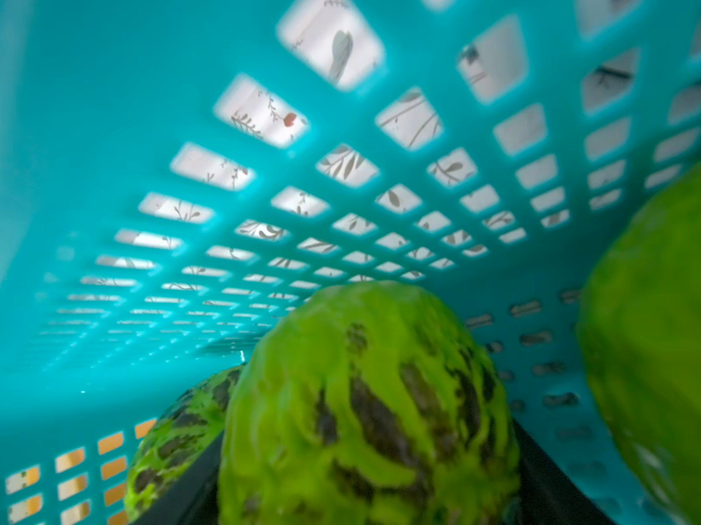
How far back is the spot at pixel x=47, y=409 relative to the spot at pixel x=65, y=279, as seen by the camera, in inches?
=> 3.2 inches
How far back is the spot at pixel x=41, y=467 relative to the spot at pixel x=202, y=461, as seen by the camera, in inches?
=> 3.2 inches
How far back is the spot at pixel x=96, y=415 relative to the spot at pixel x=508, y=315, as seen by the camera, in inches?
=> 2.5 inches
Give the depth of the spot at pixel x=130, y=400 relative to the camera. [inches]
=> 6.5 inches
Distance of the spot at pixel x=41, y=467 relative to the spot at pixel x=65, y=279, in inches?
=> 5.3 inches
